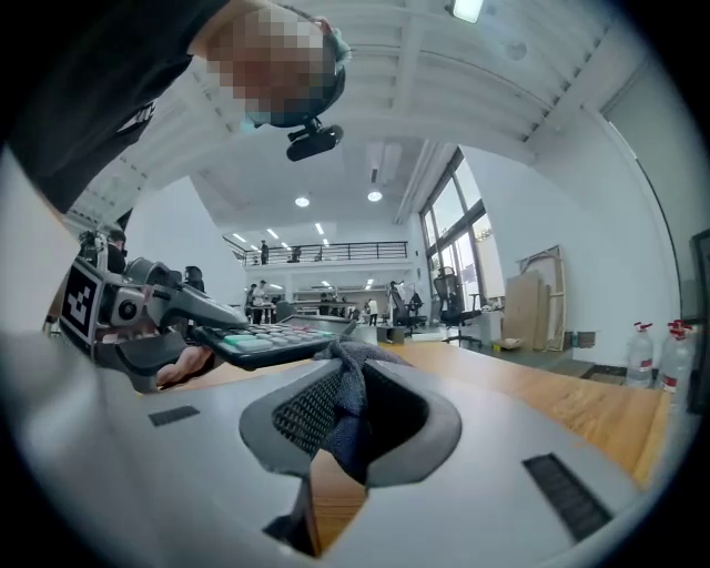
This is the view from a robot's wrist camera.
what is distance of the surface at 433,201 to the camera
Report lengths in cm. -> The surface at 433,201 sits about 511.4cm away.
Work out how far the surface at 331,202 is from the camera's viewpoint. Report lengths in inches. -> About 260.6in from the camera.
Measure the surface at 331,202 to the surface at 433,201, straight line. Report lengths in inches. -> Straight line: 158.0in.
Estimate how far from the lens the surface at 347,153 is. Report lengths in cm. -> That's 439.9cm.
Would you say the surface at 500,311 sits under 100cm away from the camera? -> No.
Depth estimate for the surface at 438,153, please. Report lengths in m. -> 3.551m, roughly.
